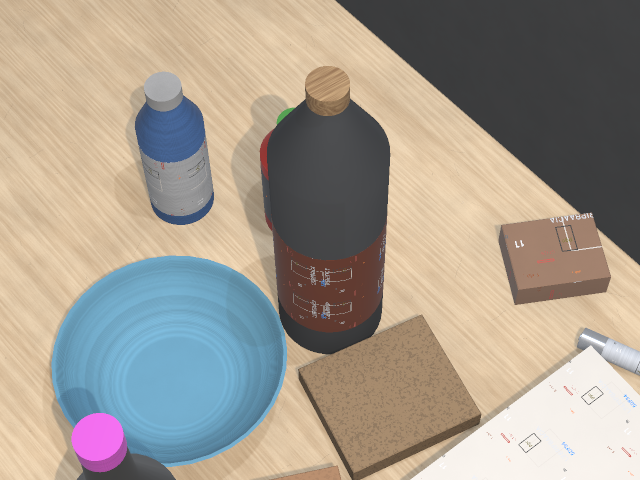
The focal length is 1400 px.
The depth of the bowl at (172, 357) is 116.5 cm.
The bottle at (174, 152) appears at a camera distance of 114.3 cm.
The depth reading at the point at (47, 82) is 132.3 cm.
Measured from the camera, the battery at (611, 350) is 114.9 cm away.
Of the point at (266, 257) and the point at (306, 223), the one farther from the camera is the point at (266, 257).
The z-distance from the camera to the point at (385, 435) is 110.8 cm.
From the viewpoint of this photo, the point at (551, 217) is 123.7 cm away.
